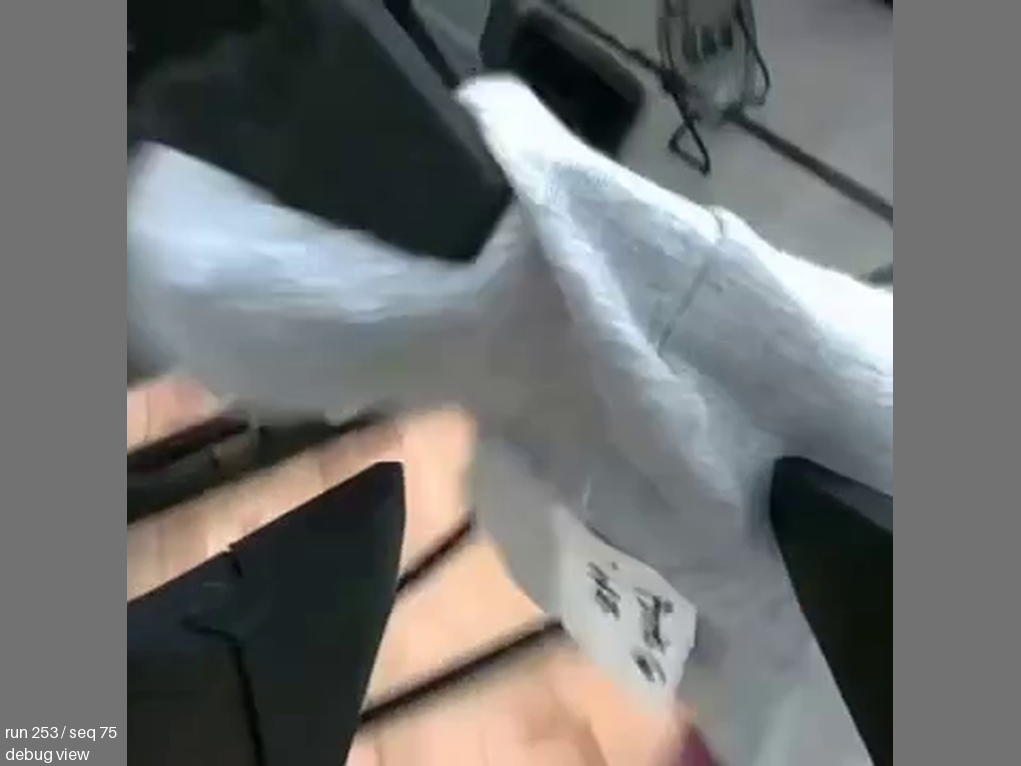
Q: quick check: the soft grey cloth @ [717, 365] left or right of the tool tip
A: right
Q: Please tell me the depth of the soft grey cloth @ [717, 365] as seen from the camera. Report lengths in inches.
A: approx. 3.9 inches
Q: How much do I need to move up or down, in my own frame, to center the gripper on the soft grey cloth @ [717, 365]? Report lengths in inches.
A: 0.9 inches up
